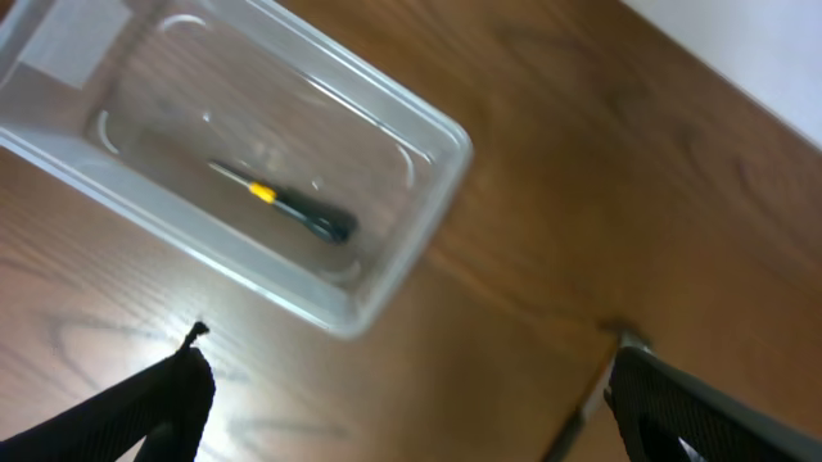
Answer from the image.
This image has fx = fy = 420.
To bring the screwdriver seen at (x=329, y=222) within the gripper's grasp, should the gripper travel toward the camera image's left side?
Yes
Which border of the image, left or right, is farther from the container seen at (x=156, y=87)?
Right
